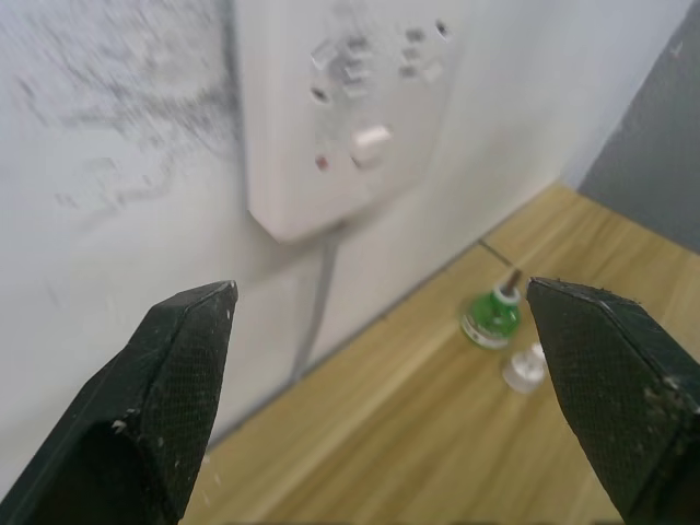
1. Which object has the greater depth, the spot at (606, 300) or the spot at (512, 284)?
the spot at (512, 284)
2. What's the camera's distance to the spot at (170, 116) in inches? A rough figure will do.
approx. 5in
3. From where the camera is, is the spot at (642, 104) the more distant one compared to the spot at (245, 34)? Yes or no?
yes
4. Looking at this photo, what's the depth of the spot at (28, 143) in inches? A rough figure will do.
approx. 5in
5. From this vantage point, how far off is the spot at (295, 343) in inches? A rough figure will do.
approx. 11in
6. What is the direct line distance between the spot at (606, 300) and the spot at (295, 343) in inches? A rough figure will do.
approx. 9in
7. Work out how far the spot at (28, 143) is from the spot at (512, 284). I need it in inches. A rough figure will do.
approx. 13in
